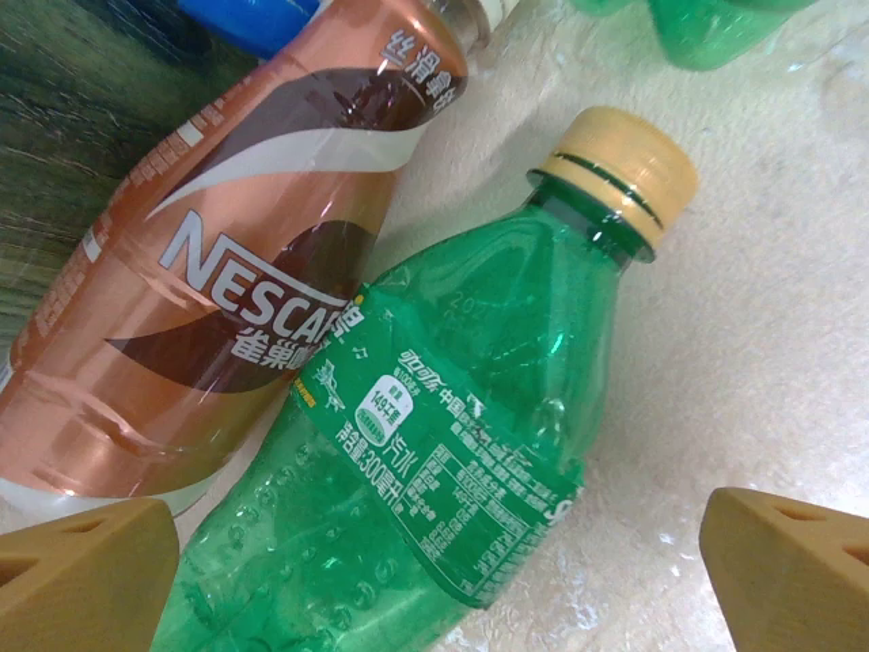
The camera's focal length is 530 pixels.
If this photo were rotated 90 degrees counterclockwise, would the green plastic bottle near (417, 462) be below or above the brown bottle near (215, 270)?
above
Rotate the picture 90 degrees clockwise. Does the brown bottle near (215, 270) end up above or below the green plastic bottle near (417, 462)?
above
